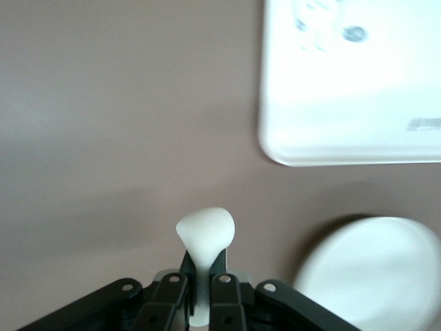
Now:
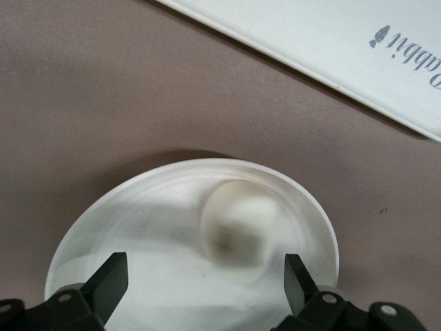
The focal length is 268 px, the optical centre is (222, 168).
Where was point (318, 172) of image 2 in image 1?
[404, 204]
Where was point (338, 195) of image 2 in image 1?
[420, 211]
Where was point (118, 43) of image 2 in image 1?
[294, 189]
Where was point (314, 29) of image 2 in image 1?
[379, 141]
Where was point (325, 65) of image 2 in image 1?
[390, 153]
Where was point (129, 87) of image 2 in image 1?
[303, 205]
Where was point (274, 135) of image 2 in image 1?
[375, 196]
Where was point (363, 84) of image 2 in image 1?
[413, 152]
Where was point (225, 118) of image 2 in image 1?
[349, 199]
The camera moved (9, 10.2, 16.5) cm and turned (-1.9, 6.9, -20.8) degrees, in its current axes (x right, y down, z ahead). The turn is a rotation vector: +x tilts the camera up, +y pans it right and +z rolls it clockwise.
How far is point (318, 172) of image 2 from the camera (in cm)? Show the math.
Match in image 1: (404, 204)
Lens distortion: small
With the camera's turn undone = (404, 204) rotated by (1.9, -6.9, 20.8) degrees = (339, 245)
Shift in y = 245 - 172 = 73 px
Pixels from centre = 245 - 168 = 77 px
Depth = (focal length * move down - pixels from centre * move ahead) / shift = (268 * 10.2 - 77 * 16.5) / 73 = (2733.6 - 1270.5) / 73 = 1463.1 / 73 = 20.0 cm
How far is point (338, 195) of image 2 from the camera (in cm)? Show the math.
Match in image 1: (420, 211)
Lens distortion: small
With the camera's turn undone = (420, 211) rotated by (1.9, -6.9, 20.8) degrees = (350, 256)
Shift in y = 256 - 195 = 61 px
Pixels from centre = 256 - 168 = 88 px
Depth = (focal length * move down - pixels from centre * move ahead) / shift = (268 * 10.2 - 88 * 16.5) / 61 = (2733.6 - 1452) / 61 = 1281.6 / 61 = 21.0 cm
